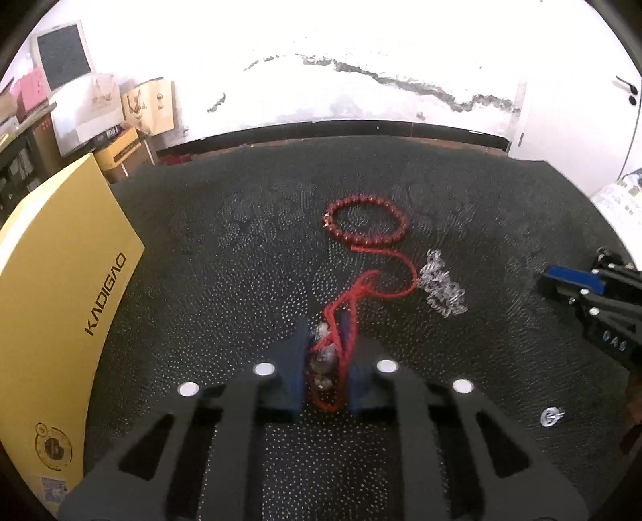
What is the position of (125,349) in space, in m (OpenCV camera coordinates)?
(-0.142, 0.065, 0.127)

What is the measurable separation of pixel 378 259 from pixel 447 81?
1.545m

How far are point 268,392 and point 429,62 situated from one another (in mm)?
1595

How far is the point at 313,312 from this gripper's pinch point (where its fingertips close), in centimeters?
1.8

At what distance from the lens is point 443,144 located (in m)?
1.303

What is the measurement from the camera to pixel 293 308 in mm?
150

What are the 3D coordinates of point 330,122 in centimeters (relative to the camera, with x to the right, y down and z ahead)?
(4.7, -79.6, 127.5)

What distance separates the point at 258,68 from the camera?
0.992 m

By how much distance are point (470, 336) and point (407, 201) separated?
134 millimetres

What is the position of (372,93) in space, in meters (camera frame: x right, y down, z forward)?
(0.284, -0.940, 1.146)

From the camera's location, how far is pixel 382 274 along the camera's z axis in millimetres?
163

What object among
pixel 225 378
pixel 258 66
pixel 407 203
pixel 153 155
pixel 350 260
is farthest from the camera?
pixel 153 155

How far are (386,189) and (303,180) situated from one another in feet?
0.274

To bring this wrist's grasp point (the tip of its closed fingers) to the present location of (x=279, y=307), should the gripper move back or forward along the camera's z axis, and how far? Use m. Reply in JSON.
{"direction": "forward", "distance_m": 0.020}

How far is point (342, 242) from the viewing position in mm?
184

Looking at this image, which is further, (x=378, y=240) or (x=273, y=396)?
(x=378, y=240)

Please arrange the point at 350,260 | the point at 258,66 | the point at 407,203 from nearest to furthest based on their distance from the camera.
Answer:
the point at 350,260
the point at 407,203
the point at 258,66

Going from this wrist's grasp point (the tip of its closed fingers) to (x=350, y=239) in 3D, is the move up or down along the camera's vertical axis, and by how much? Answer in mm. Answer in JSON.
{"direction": "up", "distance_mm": 50}

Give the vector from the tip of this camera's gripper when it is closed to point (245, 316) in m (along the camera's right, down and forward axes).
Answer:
(-0.048, 0.001, 0.017)

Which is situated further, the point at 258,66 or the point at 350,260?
the point at 258,66

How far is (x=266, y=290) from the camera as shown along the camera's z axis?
0.521ft

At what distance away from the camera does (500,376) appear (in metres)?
0.109

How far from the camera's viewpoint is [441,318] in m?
0.139

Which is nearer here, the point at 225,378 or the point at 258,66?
the point at 225,378

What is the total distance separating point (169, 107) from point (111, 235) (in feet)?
4.573

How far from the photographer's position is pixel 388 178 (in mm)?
239

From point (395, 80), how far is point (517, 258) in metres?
1.382
